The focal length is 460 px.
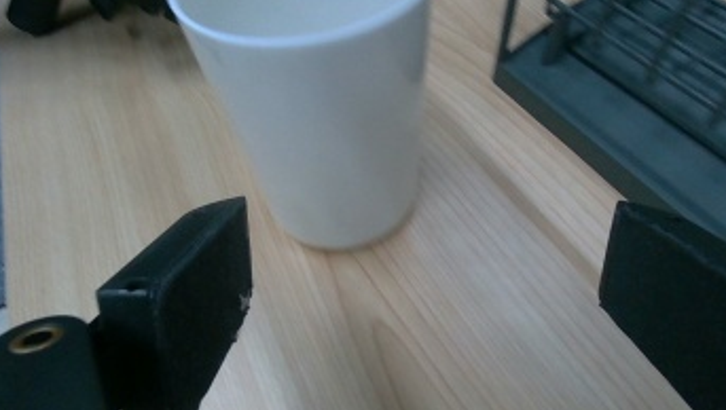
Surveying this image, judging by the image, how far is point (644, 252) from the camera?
8.1 centimetres

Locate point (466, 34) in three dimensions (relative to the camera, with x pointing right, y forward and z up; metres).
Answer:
(0.062, 0.270, 0.101)

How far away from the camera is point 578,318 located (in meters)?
0.164

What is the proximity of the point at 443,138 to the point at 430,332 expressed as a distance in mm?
98

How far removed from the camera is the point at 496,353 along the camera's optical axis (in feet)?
0.523

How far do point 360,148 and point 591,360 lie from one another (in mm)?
107

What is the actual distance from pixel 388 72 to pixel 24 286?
175mm

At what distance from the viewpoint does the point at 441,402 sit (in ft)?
0.498

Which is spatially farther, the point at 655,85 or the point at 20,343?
the point at 655,85

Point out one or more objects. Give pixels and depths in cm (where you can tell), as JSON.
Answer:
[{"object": "white cup", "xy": [310, 87], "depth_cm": 11.7}, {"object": "wire basket", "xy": [674, 87]}]

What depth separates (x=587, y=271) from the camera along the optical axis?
0.573 feet

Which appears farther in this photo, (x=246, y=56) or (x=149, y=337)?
(x=246, y=56)

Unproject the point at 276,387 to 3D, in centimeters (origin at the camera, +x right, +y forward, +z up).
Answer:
(-3.0, 15.9, -6.3)

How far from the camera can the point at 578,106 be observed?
205mm

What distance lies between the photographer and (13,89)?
27.3 cm

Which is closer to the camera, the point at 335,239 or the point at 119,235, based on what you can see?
the point at 335,239

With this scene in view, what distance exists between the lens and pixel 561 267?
0.176 meters

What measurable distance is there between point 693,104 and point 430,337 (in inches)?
5.81
